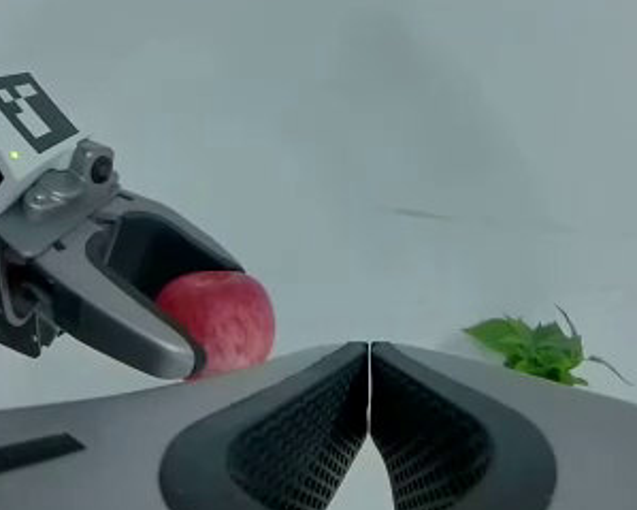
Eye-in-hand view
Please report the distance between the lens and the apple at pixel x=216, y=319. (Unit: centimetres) 17.8 cm.
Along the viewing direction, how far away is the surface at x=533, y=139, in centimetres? 42.4 cm.
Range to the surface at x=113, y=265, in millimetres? 203 mm.
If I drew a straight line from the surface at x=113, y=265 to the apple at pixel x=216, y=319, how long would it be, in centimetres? 8.6 cm.
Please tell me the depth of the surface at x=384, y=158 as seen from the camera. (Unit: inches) 16.6 in.
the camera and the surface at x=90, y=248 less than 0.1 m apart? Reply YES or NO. NO.
